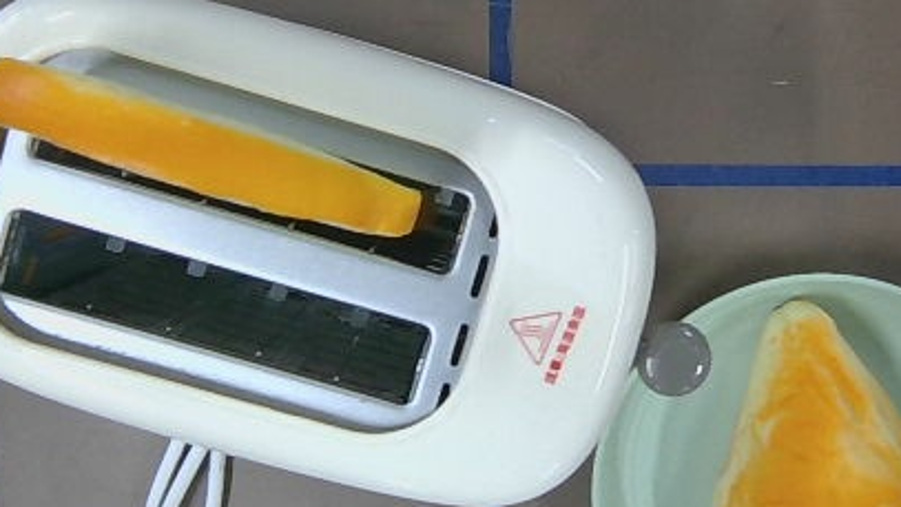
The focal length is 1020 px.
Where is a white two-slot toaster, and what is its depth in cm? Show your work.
Position in the image: (443, 364)
Opposite edges: (225, 450), (339, 38)
Size in the image = sqrt((339 - 225)^2 + (450 - 38)^2) = 427 px
Physical size: about 12.9 cm
Depth = focal length * physical size / size in the image = 1020 * 12.9 / 427 = 30.8 cm
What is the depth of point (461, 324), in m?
0.31
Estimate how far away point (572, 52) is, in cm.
46.1
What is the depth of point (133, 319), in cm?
32.0
